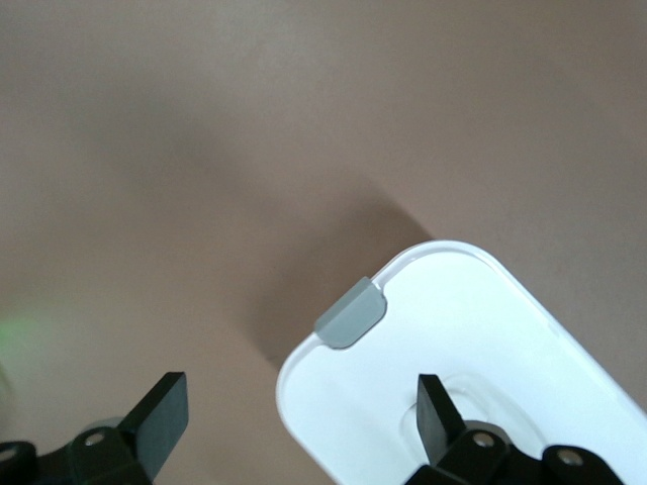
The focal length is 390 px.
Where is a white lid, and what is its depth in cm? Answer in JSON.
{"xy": [461, 322], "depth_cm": 32.3}
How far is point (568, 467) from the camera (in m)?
0.09
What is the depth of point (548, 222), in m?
0.45
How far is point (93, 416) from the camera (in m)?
0.55
